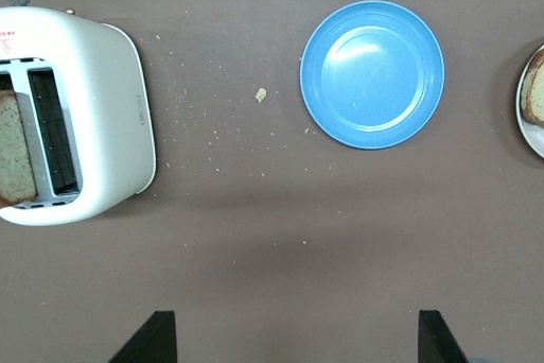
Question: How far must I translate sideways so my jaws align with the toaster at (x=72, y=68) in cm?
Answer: left: 24

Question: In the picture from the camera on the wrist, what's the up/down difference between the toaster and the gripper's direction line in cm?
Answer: up: 14

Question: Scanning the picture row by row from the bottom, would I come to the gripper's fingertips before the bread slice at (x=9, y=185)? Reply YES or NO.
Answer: YES

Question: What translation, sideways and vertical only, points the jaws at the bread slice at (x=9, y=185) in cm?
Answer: left: 29; up: 2

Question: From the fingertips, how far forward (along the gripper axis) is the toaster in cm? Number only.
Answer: 25

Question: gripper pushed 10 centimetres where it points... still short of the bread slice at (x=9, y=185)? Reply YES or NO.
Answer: YES

